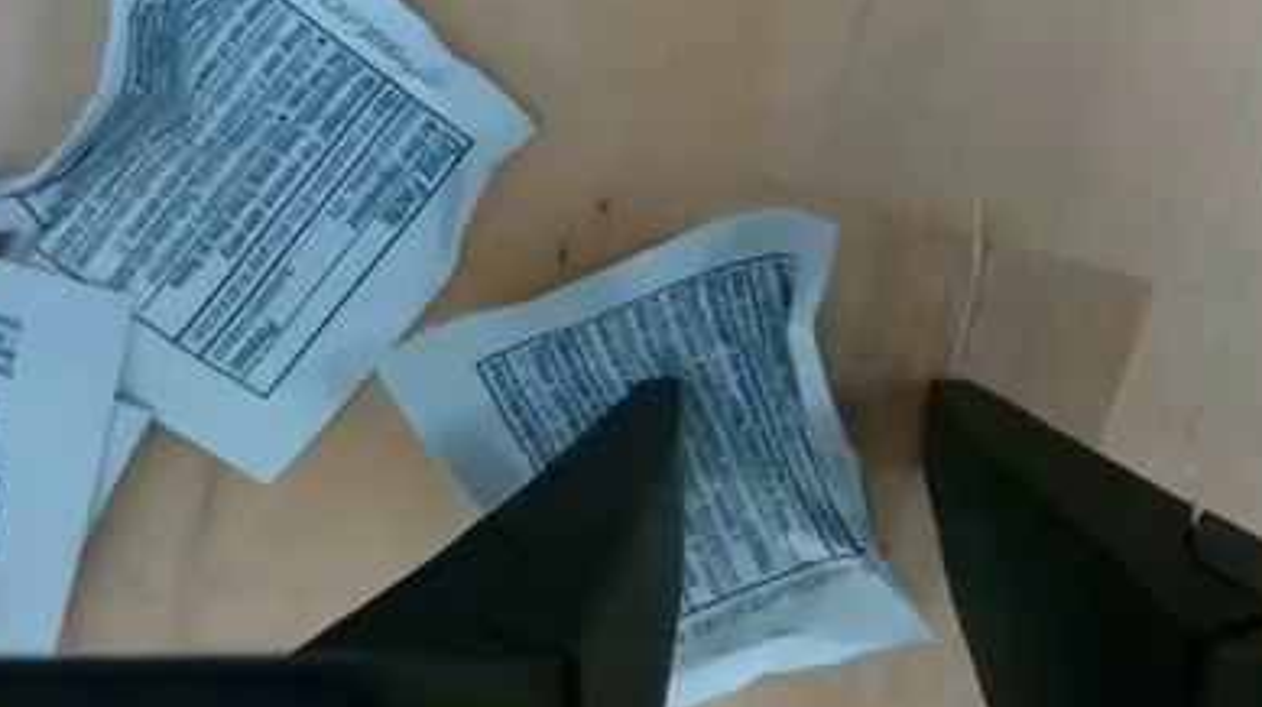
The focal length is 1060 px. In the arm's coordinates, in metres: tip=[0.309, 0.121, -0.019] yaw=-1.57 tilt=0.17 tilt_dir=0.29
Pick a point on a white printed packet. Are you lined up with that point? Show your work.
White printed packet: pixel (257, 186)
Spot straight below the gripper: (833, 441)
Gap right in the picture ≈ -0.056 m
Gap up in the picture ≈ 0.026 m
Picture right, in the arm's axes = (cos(yaw), sin(yaw)) = (cos(-1.57), sin(-1.57)) = (0.001, -1.000)
Picture up, in the arm's axes = (-sin(yaw), cos(yaw)) = (1.000, 0.001)
Move = gap right × picture right + gap up × picture up = -0.056 × (0.001, -1.000) + 0.026 × (1.000, 0.001) = (0.026, 0.056) m
Target = tip + move = (0.309, 0.121) + (0.026, 0.056) = (0.335, 0.177) m
Distance to move = √(0.026² + 0.056²) = 0.062 m
Lined up (within 0.02 m)? 0.062 ≥ 0.02, so no
